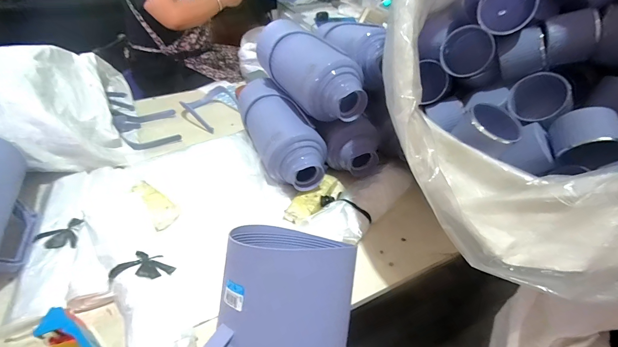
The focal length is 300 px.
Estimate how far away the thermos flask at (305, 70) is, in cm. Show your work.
Endpoints: (265, 26), (360, 116)
Actual size: about 32.5 cm
Size in the image = sqrt((360 - 265)^2 + (116 - 26)^2) = 131 px
Depth = focal length * actual size / size in the image = 300 * 32.5 / 131 = 74.4 cm
